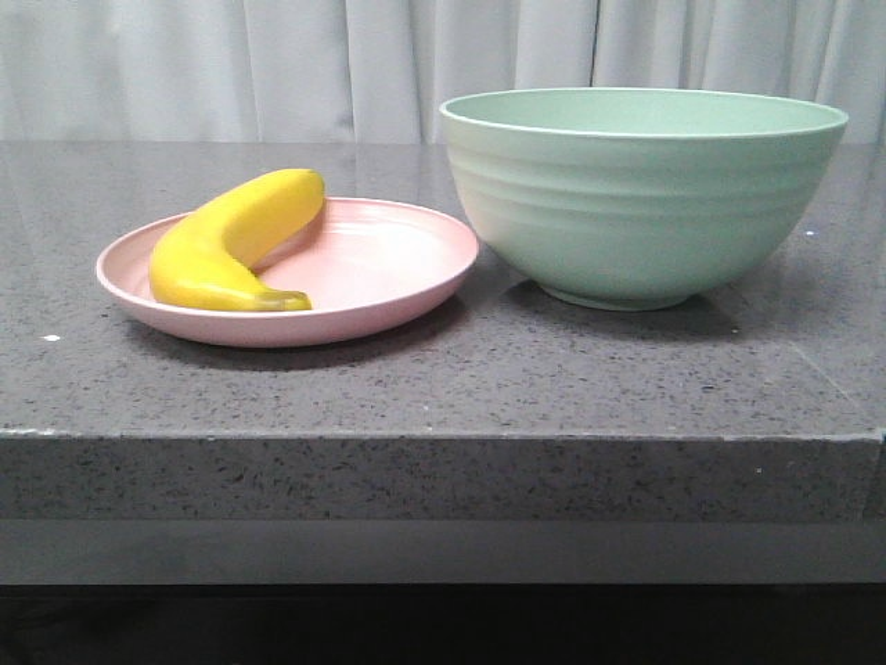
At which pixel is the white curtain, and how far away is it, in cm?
(71, 69), 80.5 cm
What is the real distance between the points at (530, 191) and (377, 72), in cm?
56.8
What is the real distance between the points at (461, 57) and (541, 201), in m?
0.567
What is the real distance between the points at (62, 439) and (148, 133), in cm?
69.7
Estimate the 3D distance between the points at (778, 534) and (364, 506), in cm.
17.8
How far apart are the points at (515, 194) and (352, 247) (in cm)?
16.9
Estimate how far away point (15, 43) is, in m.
0.792
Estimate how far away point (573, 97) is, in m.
0.443
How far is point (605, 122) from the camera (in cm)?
44.6
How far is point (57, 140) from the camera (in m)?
0.843
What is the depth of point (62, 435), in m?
0.252
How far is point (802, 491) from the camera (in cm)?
25.9
